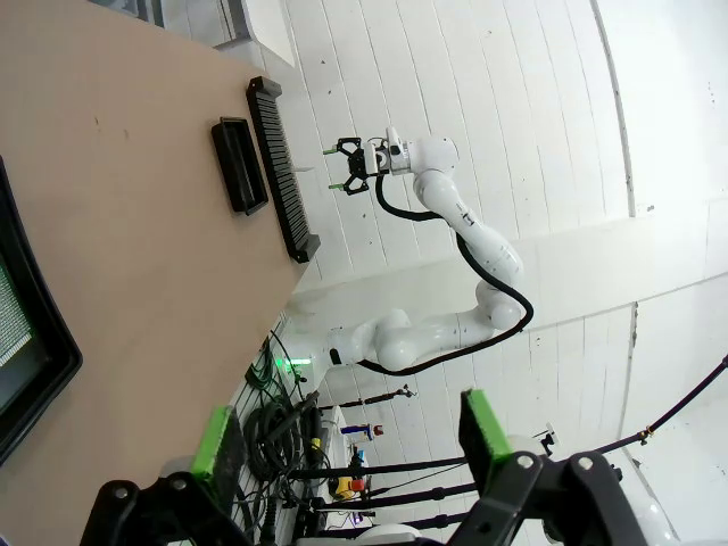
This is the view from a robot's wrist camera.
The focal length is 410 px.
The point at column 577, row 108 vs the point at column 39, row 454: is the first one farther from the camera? yes
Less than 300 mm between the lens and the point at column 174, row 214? no
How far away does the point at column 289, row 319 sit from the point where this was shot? Estimated at 2302 mm.
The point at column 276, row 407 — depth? Depth: 1015 mm.
